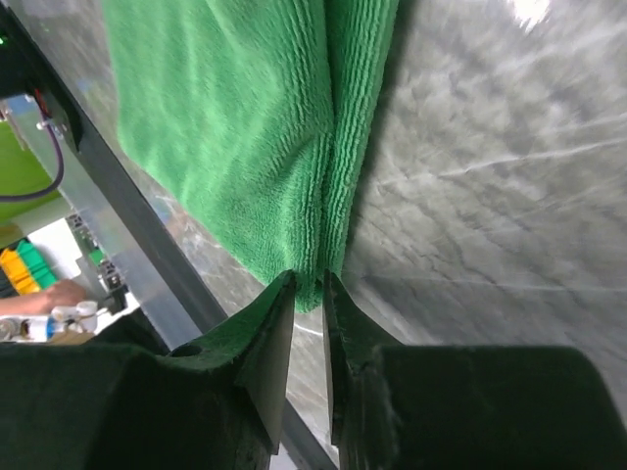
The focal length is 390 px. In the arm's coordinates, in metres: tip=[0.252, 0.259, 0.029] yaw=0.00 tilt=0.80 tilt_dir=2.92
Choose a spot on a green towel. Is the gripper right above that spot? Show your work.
Green towel: pixel (247, 97)
Going straight down, the gripper lands at: (307, 280)
Gap right in the picture: about -0.029 m
Gap up in the picture: about 0.063 m
Picture right, in the arm's axes = (cos(yaw), sin(yaw)) = (cos(0.00), sin(0.00)) = (1.000, 0.000)
Picture up, in the arm's axes = (-sin(yaw), cos(yaw)) = (0.000, 1.000)
Move = gap right * picture right + gap up * picture up = -0.029 * (1.000, 0.000) + 0.063 * (0.000, 1.000) = (-0.029, 0.063) m
New position = tip + move = (0.252, 0.259) + (-0.029, 0.063) = (0.223, 0.322) m
Distance to move = sqrt((-0.029)^2 + 0.063^2) = 0.069 m
Lined up (within 0.02 m)? 0.069 >= 0.02, so no
